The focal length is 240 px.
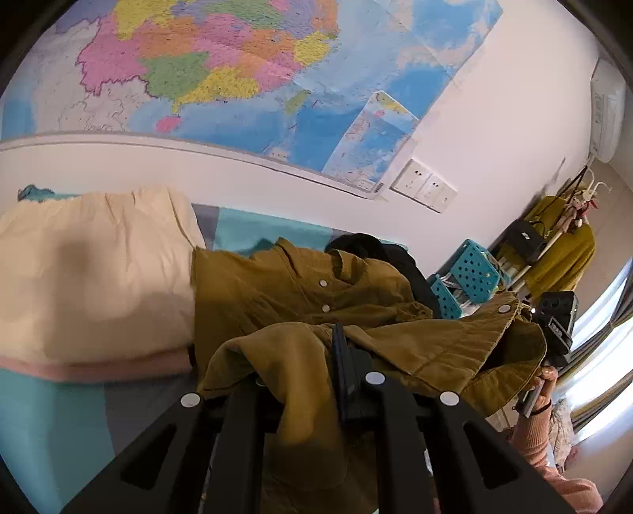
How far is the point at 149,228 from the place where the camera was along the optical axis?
233 millimetres

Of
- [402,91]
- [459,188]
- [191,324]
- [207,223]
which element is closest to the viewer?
[191,324]

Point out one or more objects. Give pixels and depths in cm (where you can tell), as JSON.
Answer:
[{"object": "turquoise bedsheet", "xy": [47, 414]}, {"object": "teal perforated rack", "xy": [467, 276], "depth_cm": 86.0}, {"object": "cream folded blanket", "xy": [91, 269]}, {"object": "olive-brown corduroy jacket", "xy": [316, 300], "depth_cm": 39.9}]

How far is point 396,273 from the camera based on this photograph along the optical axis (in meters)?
0.480

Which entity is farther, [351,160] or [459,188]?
[459,188]

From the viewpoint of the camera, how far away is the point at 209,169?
13.57 inches

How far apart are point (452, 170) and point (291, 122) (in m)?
0.441

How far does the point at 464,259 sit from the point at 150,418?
106.4 cm

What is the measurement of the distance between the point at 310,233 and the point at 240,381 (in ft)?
1.538

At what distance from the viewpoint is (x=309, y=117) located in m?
0.327

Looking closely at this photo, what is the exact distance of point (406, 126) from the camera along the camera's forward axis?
0.384 metres

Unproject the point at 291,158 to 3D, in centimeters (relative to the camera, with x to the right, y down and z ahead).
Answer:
(-4.2, -18.9, 38.4)

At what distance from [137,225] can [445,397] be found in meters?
0.305

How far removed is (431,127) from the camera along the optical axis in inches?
15.69

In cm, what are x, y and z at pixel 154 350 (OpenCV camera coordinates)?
(-16.1, 8.0, 19.4)

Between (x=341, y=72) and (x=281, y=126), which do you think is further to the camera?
(x=281, y=126)

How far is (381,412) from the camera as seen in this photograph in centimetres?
6.3

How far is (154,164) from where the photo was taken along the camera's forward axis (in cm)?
29.2
